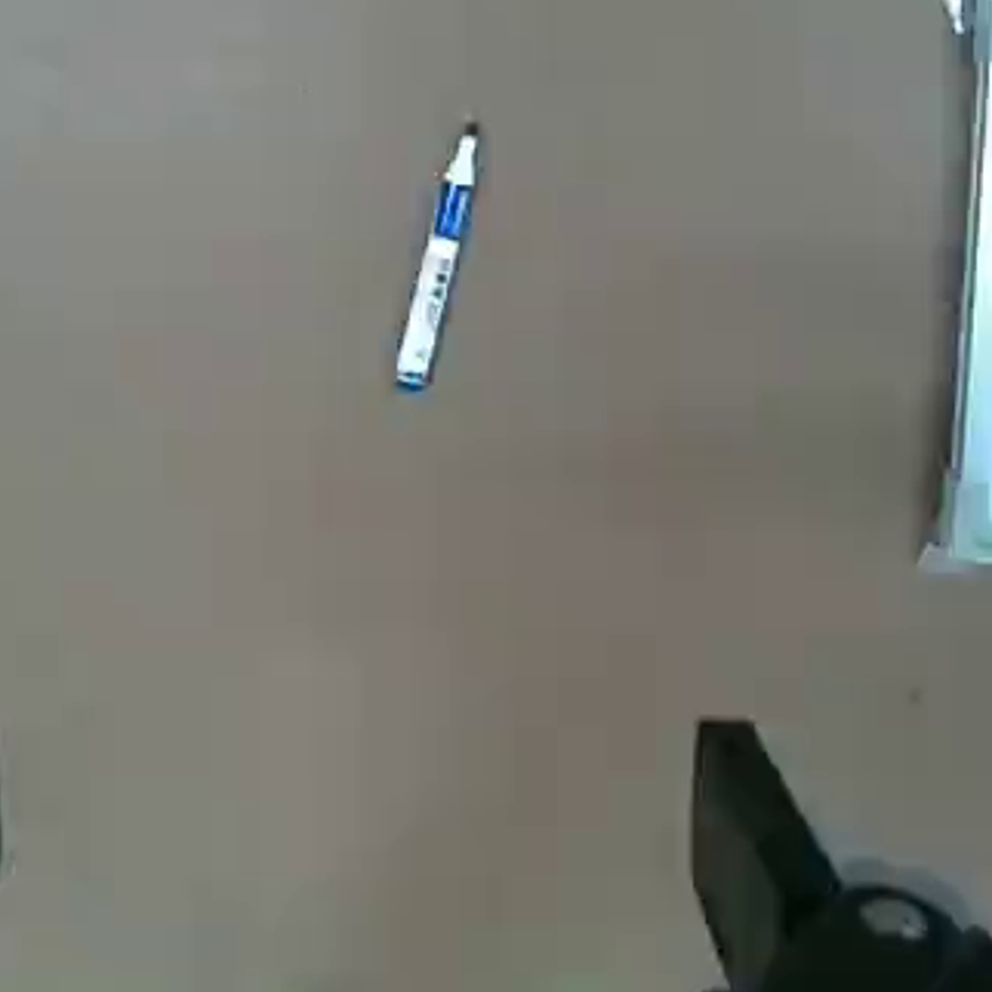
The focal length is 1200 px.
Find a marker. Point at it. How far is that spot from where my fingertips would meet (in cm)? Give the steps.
Where the fingertips would meet: pixel (351, 737), depth: about 15.6 cm
Marker: pixel (460, 180), depth: about 59.4 cm
Ahead = object depth - fingertip depth = 59.4 - 15.6 = 43.8 cm
Right of the fingertips: about 3.1 cm
Down from the fingertips: about -13.5 cm
Straight-line distance = sqrt(ahead^2 + right^2 + down^2) = sqrt(43.8^2 + 3.1^2 + (-13.5)^2) = 45.9 cm
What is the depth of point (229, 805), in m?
0.660
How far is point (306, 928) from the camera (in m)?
0.670
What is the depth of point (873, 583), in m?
0.622
